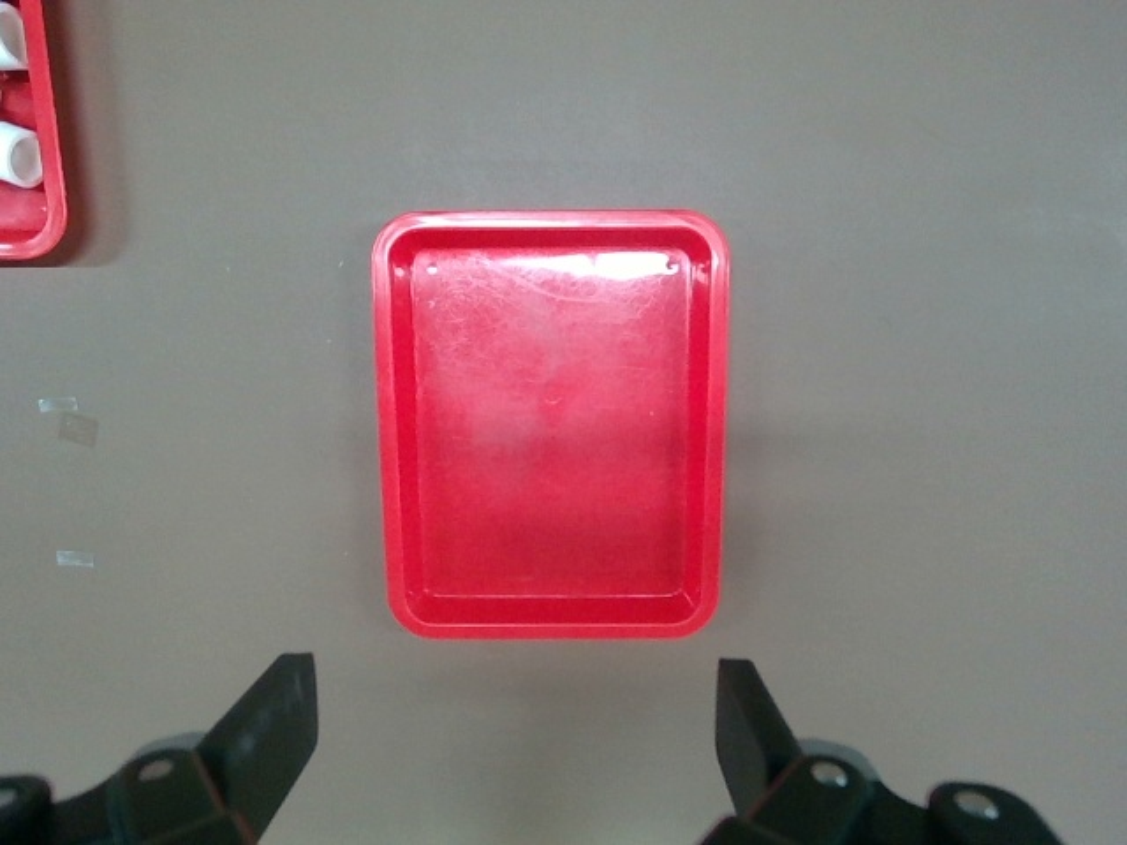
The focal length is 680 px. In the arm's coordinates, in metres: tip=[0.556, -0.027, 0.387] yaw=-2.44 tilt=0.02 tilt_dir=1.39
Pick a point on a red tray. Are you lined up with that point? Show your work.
Red tray: at (553, 342)
Spot straight below the gripper: (557, 437)
Offset right in the image ≈ -0.001 m
Offset up in the image ≈ 0.076 m
Image right, in the arm's axes = (cos(yaw), sin(yaw)) = (cos(-2.44), sin(-2.44)) = (-0.764, -0.645)
Image up, in the arm's axes = (-sin(yaw), cos(yaw)) = (0.645, -0.764)
Move = offset right * image right + offset up * image up = -0.001 * (-0.764, -0.645) + 0.076 * (0.645, -0.764) = (0.050, -0.057) m
Target = tip + move = (0.556, -0.027) + (0.050, -0.057) = (0.606, -0.084) m
Distance to move = sqrt(0.050^2 + (-0.057)^2) = 0.076 m
Lined up (within 0.02 m)? 0.076 >= 0.02, so no
